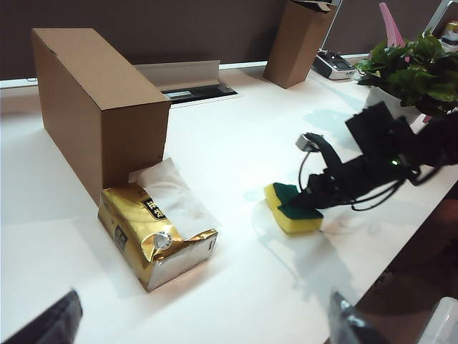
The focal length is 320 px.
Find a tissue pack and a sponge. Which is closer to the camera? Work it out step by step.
Tissue pack: at (152, 245), depth ≈ 38.3 cm
Sponge: at (293, 218), depth ≈ 52.7 cm
Depths: 38.3 < 52.7
Closer: tissue pack
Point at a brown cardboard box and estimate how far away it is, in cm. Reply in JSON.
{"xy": [105, 115], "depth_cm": 36.8}
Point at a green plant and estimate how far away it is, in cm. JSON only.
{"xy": [417, 72], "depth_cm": 76.2}
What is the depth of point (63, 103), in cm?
45.6
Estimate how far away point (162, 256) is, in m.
0.38
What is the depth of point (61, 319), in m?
0.08
